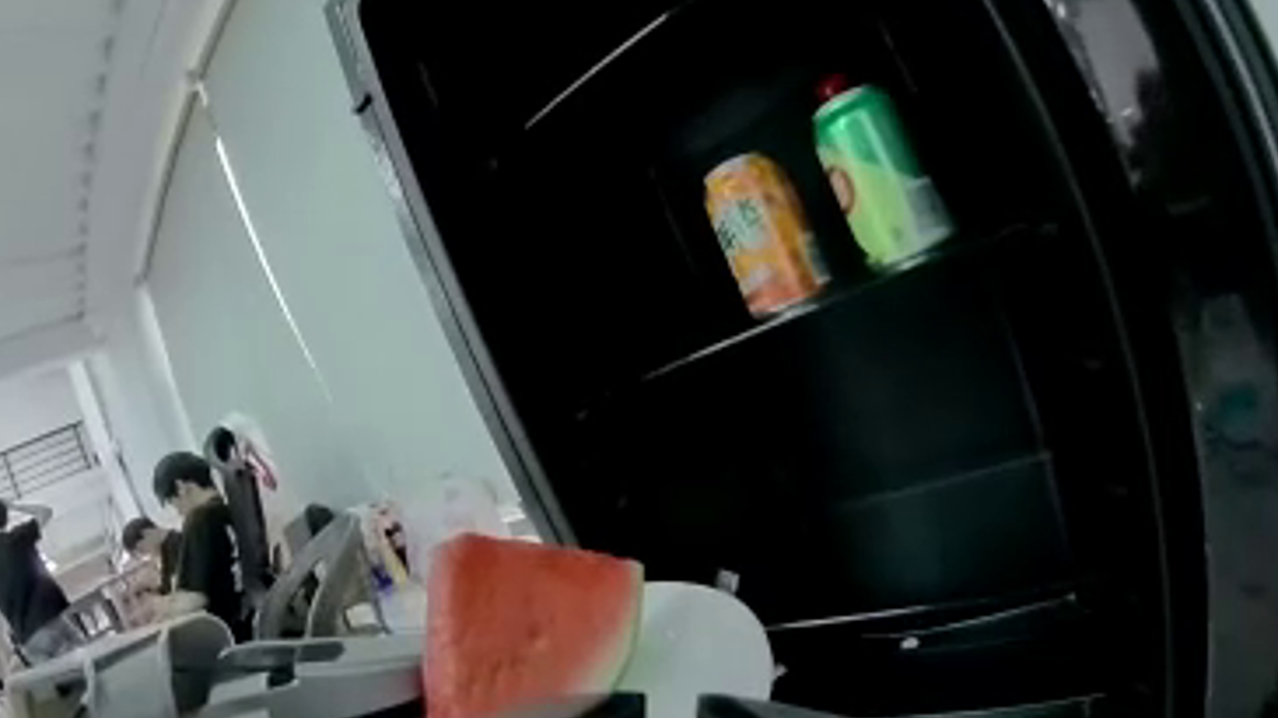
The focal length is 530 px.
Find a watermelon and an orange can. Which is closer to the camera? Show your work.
Watermelon: at (526, 621), depth ≈ 15.6 cm
Orange can: at (758, 232), depth ≈ 34.3 cm
Depths: 15.6 < 34.3
Answer: watermelon
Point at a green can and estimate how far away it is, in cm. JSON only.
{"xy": [877, 173], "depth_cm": 28.7}
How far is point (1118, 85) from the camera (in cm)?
11.8
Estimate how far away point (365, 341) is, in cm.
138.5
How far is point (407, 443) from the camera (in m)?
1.453
